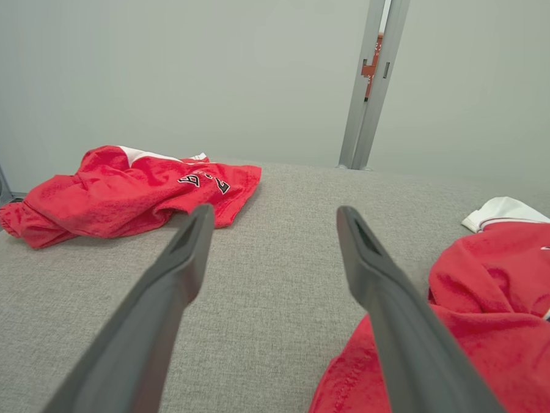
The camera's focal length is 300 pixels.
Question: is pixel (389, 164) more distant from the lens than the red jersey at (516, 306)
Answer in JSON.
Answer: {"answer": true}

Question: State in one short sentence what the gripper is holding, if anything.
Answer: The gripper is open and isn't holding anything.

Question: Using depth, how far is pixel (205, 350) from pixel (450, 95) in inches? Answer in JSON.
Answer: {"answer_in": 30}

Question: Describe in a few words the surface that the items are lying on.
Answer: a flat, grey, fabric-like surface

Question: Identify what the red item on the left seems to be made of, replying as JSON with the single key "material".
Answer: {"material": "fabric"}

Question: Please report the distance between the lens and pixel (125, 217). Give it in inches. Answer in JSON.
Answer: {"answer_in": 11}

